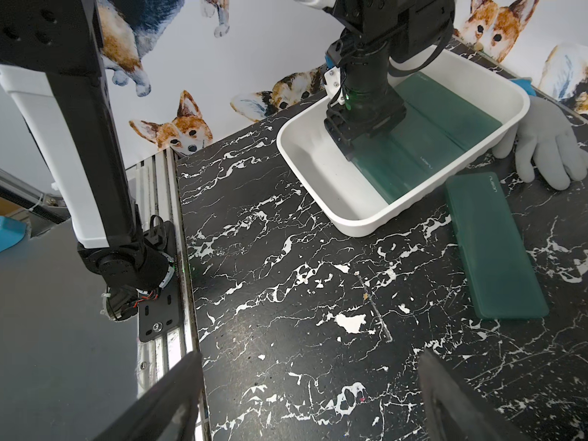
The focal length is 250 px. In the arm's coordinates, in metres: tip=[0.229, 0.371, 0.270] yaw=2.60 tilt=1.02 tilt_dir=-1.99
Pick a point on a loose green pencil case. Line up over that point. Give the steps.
Loose green pencil case: pixel (495, 247)
Going straight down, the gripper lands at: (350, 378)
Gap right in the picture: about 0.200 m
Gap up in the picture: about 0.139 m
Picture right, in the arm's axes = (cos(yaw), sin(yaw)) = (cos(2.60), sin(2.60)) = (-0.857, 0.516)
Picture up, in the arm's axes = (-sin(yaw), cos(yaw)) = (-0.516, -0.857)
Move = gap right * picture right + gap up * picture up = 0.200 * (-0.857, 0.516) + 0.139 * (-0.516, -0.857) = (-0.243, -0.016) m
Target = tip + move = (0.229, 0.371) + (-0.243, -0.016) = (-0.014, 0.355) m
Distance to move = sqrt((-0.243)^2 + (-0.016)^2) = 0.244 m
Lined up before the move (within 0.02 m)? 0.244 >= 0.02, so no
